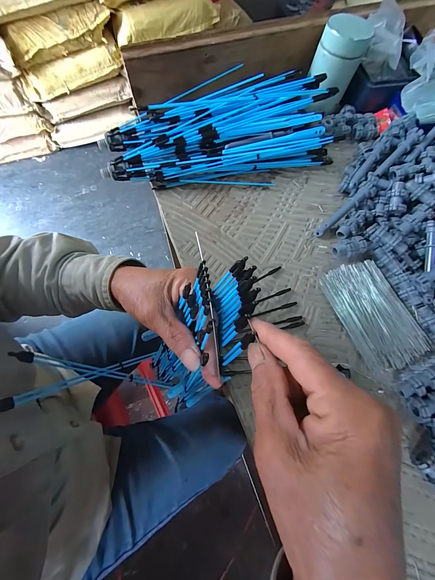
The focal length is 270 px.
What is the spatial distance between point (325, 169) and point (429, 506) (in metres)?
0.399

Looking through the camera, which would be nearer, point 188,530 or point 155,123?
point 155,123

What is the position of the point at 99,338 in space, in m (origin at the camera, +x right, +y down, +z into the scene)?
(-0.207, 0.079, 0.478)

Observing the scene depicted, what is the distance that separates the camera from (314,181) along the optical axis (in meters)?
0.383

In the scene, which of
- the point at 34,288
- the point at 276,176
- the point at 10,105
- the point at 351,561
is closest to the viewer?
the point at 351,561

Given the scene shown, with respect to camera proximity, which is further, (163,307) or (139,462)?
(139,462)

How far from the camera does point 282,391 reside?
0.488 ft

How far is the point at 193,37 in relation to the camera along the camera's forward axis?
1.042 ft

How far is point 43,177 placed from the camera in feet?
3.932

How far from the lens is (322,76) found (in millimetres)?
339

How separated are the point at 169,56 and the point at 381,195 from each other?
33.3 centimetres

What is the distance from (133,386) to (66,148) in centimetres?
113.1

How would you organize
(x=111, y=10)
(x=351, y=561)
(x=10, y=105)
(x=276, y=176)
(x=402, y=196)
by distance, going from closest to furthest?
(x=351, y=561), (x=402, y=196), (x=276, y=176), (x=111, y=10), (x=10, y=105)

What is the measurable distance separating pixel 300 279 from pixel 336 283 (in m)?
0.044

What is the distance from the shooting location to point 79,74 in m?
0.991

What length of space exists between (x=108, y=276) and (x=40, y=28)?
1225 mm

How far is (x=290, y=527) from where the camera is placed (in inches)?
4.81

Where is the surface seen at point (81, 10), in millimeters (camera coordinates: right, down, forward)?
(-476, -983, 839)

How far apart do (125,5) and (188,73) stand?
0.988 metres

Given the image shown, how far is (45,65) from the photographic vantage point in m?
0.934

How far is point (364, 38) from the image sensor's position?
32.4 cm

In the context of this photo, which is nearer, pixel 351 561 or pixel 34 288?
pixel 351 561

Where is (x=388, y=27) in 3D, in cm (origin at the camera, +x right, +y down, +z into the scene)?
(24.2, -37.3, 34.7)
